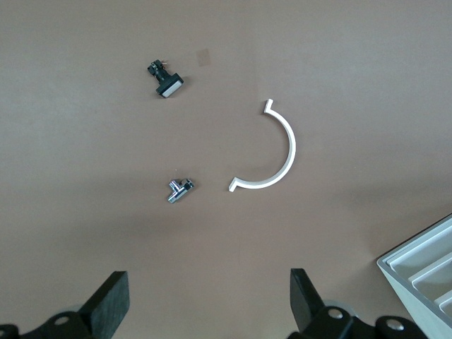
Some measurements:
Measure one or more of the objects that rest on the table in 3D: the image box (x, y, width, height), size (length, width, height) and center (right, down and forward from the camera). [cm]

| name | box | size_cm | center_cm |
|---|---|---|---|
| silver metal tee fitting | [167, 179, 27, 24] | [6.1, 3.6, 1.8] | [-9.8, 3.7, 55.5] |

